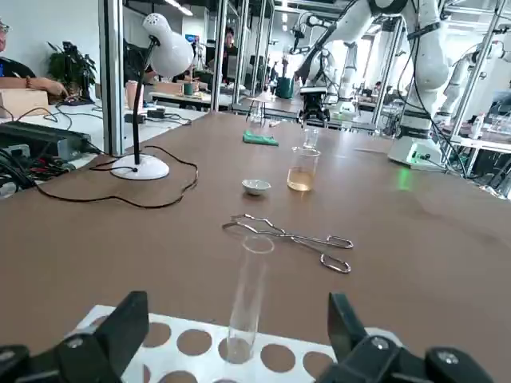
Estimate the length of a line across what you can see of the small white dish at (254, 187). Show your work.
Physical size ≈ 6.1 cm
Opposite edges: (243, 187), (270, 187)
Size in the image = 270 - 243 = 27 px
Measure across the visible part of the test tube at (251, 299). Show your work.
Physical size ≈ 2.0 cm
Opposite edges: (234, 297), (262, 301)
Size in the image = sqrt((262 - 234)^2 + (301 - 297)^2) = 28 px
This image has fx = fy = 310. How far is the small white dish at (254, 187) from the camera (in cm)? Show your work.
Distance = focal length * physical size / size in the image = 310 * 6.1 / 27 = 70.0 cm
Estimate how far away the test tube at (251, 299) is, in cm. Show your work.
Distance = focal length * physical size / size in the image = 310 * 2.0 / 28 = 22.1 cm
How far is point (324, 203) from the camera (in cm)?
74.1
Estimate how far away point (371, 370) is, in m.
0.082
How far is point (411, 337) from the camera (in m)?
0.365
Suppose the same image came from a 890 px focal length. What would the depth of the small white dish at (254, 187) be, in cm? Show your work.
Distance = focal length * physical size / size in the image = 890 * 6.1 / 27 = 201.1 cm
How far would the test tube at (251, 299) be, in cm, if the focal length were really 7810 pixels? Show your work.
Distance = focal length * physical size / size in the image = 7810 * 2.0 / 28 = 557.9 cm
